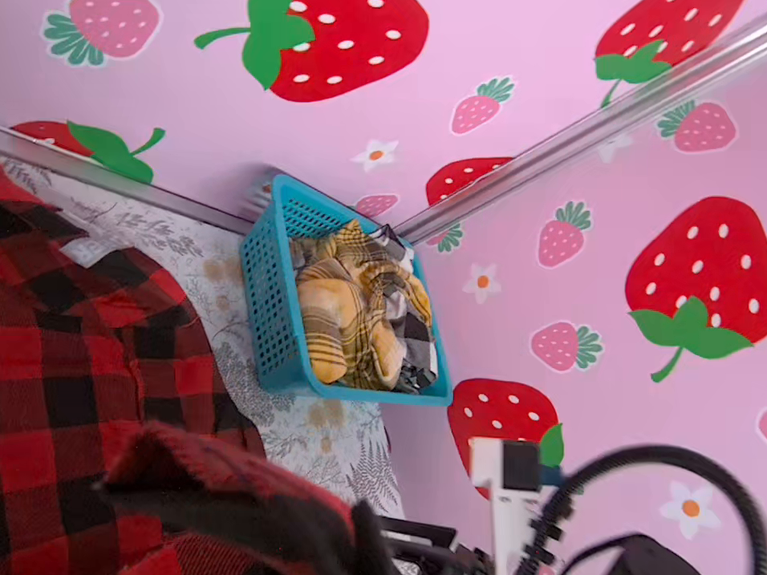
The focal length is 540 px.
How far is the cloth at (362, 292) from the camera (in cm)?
69.8
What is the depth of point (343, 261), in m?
0.715
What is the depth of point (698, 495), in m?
0.642
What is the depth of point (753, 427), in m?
0.616
